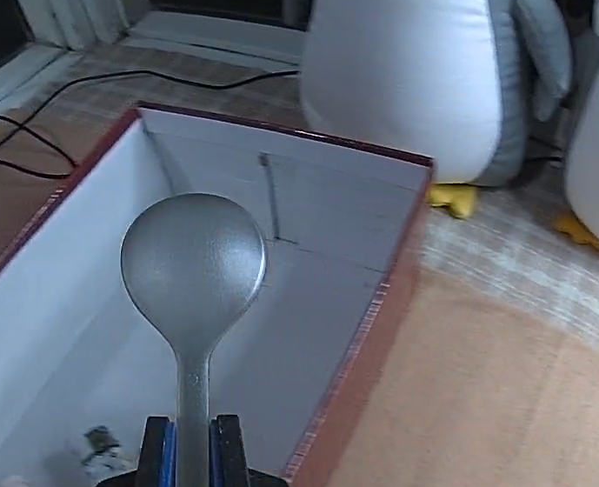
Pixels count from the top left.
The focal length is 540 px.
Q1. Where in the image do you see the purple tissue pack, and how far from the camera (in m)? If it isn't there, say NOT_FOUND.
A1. NOT_FOUND

Q2. Between the spot at (357, 158) and the spot at (582, 222), what's the distance in m?
A2. 0.192 m

Q3. Find a grey metal spoon. Give the pixel, then the depth in m. If it isn't there, say NOT_FOUND.
A3. (194, 264), 0.137 m

